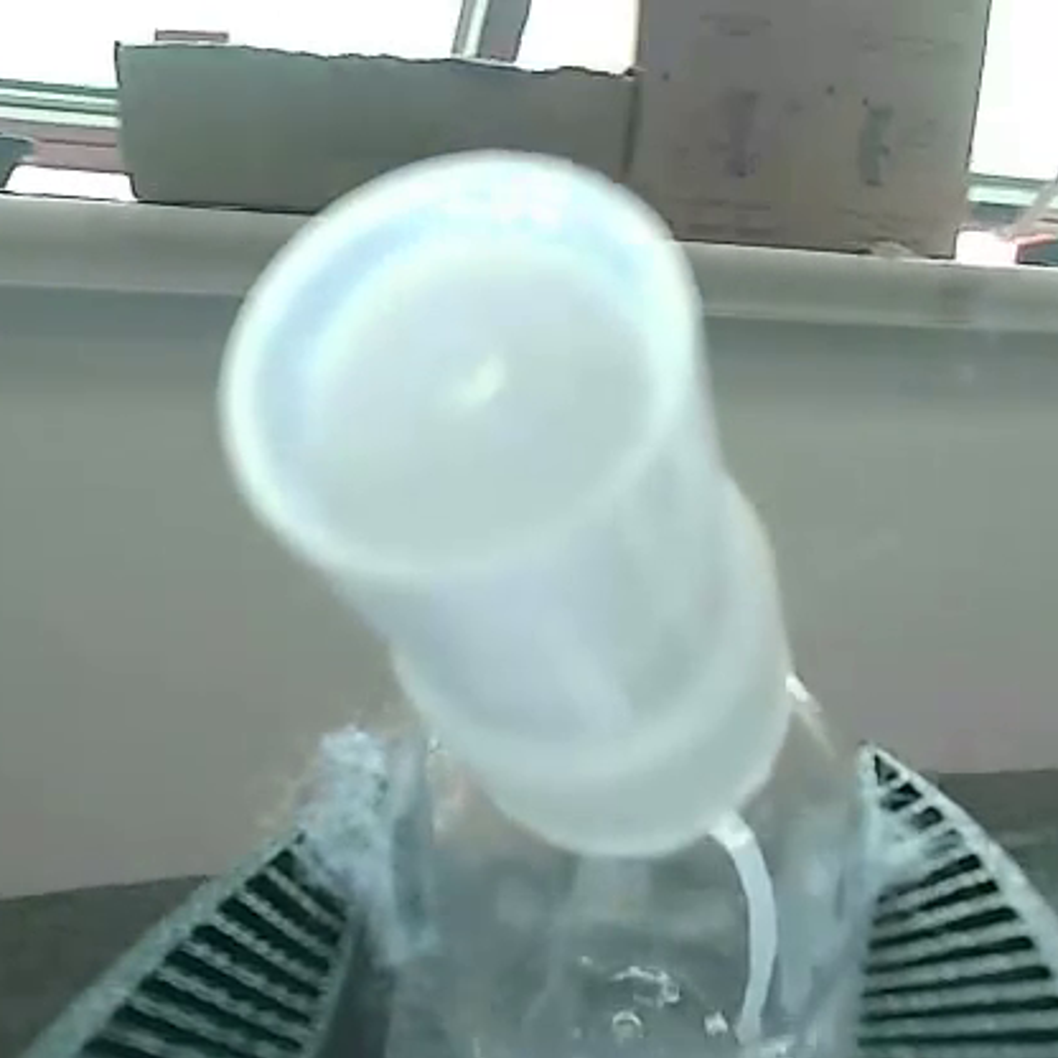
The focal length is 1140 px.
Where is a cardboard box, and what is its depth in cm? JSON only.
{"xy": [255, 128], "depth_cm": 39.7}
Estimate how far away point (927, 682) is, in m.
0.591
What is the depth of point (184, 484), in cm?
44.7
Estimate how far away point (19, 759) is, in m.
0.453
